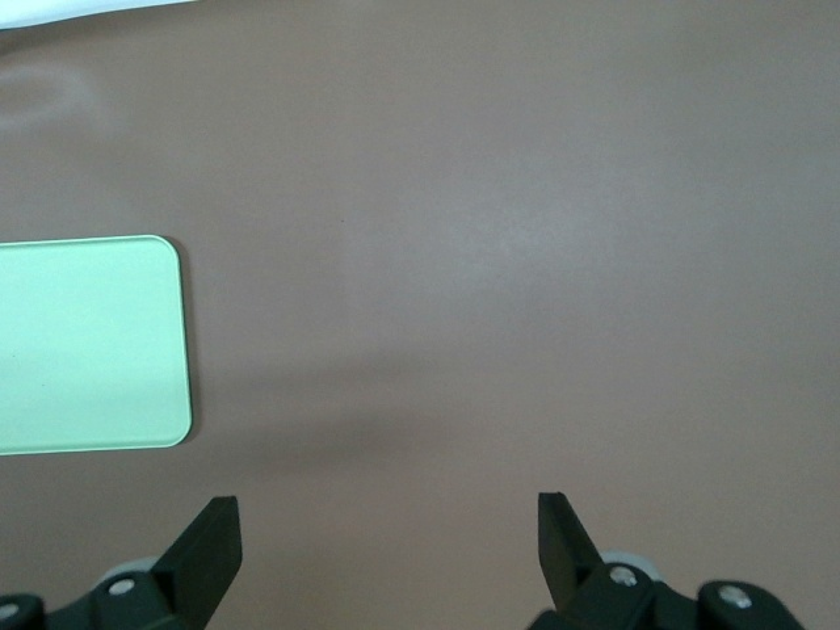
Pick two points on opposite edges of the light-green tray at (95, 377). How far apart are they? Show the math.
Actual size ≈ 26.7 cm
Edge pixels: (86, 239), (96, 449)
Size in the image = sqrt((96 - 86)^2 + (449 - 239)^2) = 210 px
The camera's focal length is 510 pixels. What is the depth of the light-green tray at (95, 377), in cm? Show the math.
Depth = focal length * actual size / size in the image = 510 * 26.7 / 210 = 64.8 cm
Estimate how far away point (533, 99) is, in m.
0.610
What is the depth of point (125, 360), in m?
0.636
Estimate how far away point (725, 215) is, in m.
0.613
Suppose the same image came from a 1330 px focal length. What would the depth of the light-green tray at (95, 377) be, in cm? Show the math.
Depth = focal length * actual size / size in the image = 1330 * 26.7 / 210 = 169.1 cm
